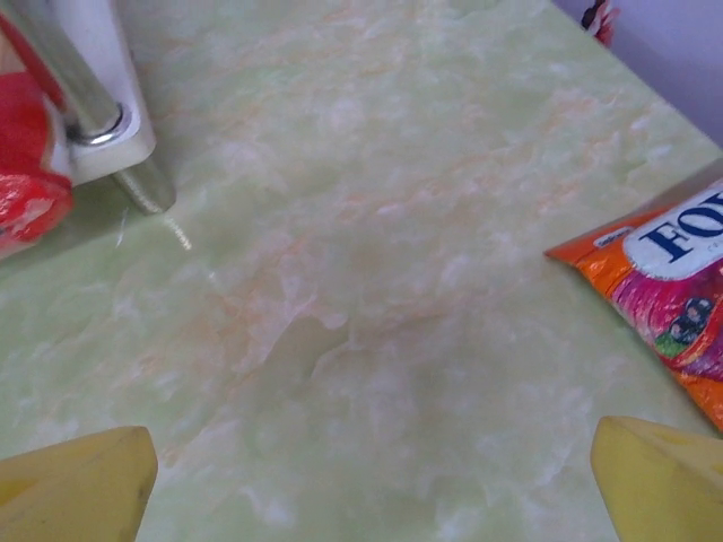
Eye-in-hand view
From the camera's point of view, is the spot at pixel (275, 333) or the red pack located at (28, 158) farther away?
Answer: spot at pixel (275, 333)
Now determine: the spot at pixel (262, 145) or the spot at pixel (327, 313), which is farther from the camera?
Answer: spot at pixel (262, 145)
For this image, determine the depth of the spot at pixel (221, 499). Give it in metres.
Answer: 0.197
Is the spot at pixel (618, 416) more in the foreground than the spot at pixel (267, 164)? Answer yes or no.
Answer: yes
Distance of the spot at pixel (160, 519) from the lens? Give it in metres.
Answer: 0.195
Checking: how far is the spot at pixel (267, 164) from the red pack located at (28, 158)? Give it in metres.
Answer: 0.134
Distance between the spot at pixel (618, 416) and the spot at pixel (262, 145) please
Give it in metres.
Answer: 0.261
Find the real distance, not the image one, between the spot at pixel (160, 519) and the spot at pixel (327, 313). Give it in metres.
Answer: 0.121
